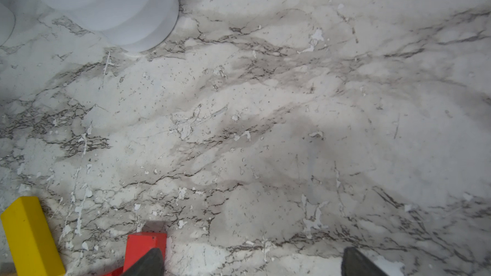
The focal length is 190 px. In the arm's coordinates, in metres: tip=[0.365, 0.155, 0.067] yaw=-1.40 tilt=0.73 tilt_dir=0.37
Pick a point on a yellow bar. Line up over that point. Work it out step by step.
Yellow bar: pixel (39, 265)
Spot straight below the gripper: (261, 239)
Gap right in the image ≈ -0.205 m
Gap up in the image ≈ -0.027 m
Image right, in the arm's axes = (cos(yaw), sin(yaw)) = (cos(-1.40), sin(-1.40)) = (0.170, -0.985)
Image up, in the arm's axes = (-sin(yaw), cos(yaw)) = (0.985, 0.170)
Move = gap right × image right + gap up × image up = -0.205 × (0.170, -0.985) + (-0.027) × (0.985, 0.170) = (-0.061, 0.197) m
Goal = tip + move = (0.365, 0.155) + (-0.061, 0.197) = (0.304, 0.352) m
Length of the move = √((-0.061)² + 0.197²) = 0.206 m
Lined up before moving (within 0.02 m)? 0.206 ≥ 0.02, so no
